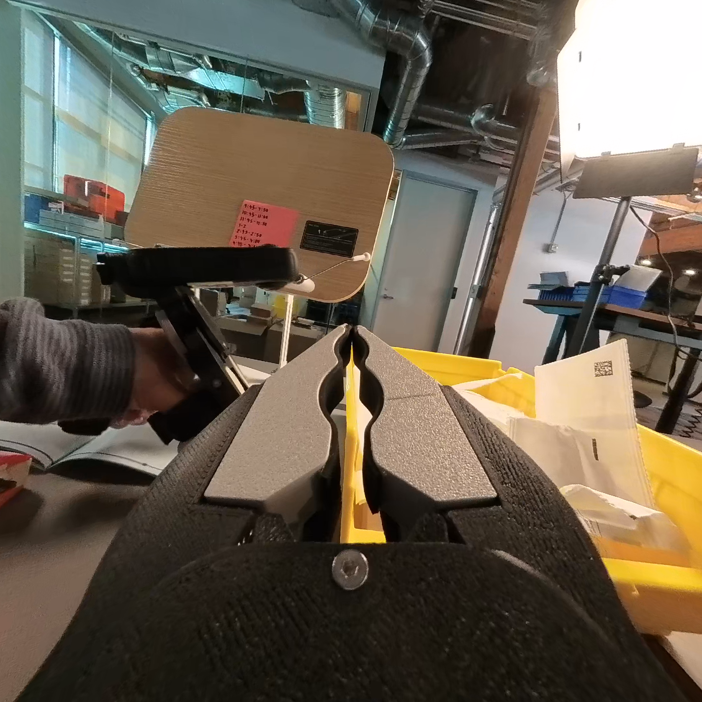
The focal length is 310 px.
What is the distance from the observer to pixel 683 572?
15.4 centimetres

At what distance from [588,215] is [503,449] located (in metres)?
5.955

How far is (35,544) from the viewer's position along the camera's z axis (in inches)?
6.45

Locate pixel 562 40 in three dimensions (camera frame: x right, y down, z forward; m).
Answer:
(1.480, -2.166, 2.173)

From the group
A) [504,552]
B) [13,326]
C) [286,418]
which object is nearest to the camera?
[504,552]

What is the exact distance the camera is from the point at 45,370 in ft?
0.604

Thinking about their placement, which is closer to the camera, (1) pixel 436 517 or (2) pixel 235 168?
(1) pixel 436 517

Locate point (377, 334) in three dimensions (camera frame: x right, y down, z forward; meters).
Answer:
(0.364, -0.224, 4.137)

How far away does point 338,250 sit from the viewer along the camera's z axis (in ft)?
1.302

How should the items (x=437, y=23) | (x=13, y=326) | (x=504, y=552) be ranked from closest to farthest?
(x=504, y=552), (x=13, y=326), (x=437, y=23)

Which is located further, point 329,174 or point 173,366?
point 329,174

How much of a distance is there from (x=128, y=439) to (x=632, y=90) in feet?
2.725

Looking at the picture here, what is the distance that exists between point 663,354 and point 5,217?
7146 millimetres

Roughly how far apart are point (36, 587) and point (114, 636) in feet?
0.549

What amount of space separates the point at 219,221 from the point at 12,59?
3.873m

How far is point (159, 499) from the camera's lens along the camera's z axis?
65mm

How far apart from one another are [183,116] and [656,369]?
5233 mm

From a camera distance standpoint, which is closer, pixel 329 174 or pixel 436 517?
pixel 436 517

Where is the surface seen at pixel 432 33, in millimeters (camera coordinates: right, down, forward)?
(655, -2541, 2500)

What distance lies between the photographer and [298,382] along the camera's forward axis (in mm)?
98

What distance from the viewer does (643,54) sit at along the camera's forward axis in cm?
45.0

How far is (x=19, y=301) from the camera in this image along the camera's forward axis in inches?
7.65

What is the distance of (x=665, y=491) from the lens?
19.0 centimetres
